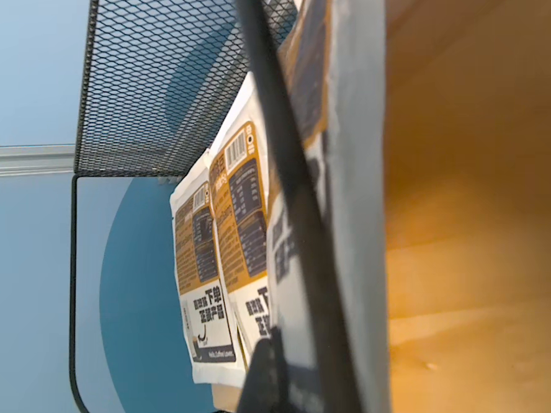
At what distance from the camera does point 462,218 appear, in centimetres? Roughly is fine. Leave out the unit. 11
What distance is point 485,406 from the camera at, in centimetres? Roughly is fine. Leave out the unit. 11
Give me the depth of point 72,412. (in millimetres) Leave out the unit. 649
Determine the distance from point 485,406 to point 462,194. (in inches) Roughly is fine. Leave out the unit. 2
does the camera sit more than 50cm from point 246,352 No
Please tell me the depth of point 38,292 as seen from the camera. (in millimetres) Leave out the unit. 663
